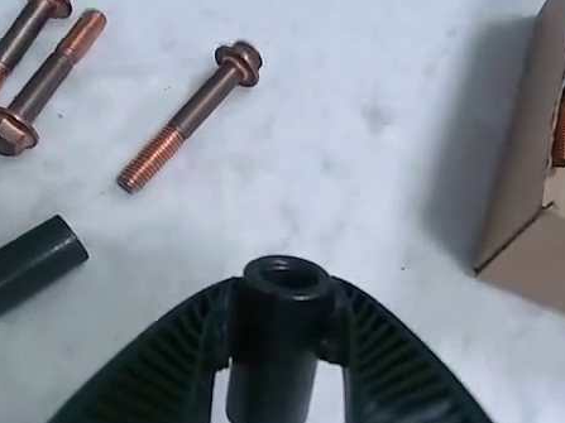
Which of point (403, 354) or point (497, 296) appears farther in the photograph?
point (497, 296)

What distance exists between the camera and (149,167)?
0.208m

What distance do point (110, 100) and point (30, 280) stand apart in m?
0.086

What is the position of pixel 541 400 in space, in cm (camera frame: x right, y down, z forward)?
(8.5, 6.3, 18.4)

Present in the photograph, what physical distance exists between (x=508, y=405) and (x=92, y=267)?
145 millimetres

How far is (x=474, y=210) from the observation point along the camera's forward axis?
0.220m

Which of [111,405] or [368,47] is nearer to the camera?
[111,405]

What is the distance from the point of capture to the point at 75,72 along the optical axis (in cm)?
23.6

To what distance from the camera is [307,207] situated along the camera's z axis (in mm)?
214

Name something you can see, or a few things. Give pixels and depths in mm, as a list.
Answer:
- short black cylindrical sleeve (278, 352): 119 mm

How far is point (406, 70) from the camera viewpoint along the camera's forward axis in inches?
10.08

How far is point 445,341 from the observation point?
0.629 ft

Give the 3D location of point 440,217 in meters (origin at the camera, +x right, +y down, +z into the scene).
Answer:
(0.061, 0.002, 0.217)

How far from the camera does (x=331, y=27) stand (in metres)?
0.266

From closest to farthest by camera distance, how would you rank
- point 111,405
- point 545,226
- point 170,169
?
point 111,405, point 545,226, point 170,169

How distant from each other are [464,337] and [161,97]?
0.487 feet

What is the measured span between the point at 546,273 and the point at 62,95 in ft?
0.624

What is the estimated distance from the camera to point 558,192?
0.744 feet
